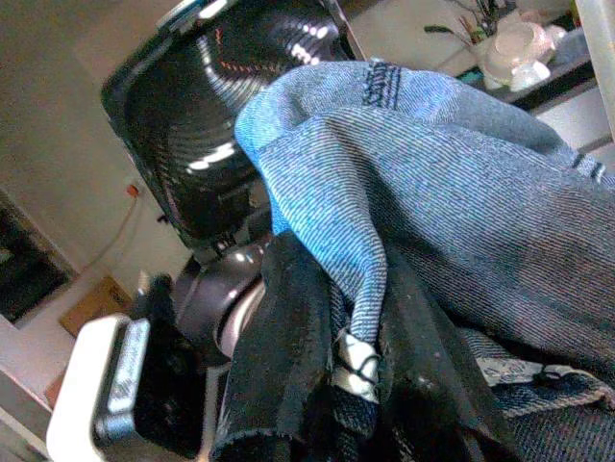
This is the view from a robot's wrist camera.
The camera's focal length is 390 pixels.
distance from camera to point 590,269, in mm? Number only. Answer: 84
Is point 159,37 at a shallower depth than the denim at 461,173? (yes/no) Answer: no
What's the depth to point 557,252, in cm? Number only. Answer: 8.3
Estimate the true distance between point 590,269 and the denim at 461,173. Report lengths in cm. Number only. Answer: 3.5
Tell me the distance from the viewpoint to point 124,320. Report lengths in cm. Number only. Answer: 13.3
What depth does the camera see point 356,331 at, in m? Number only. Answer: 0.067
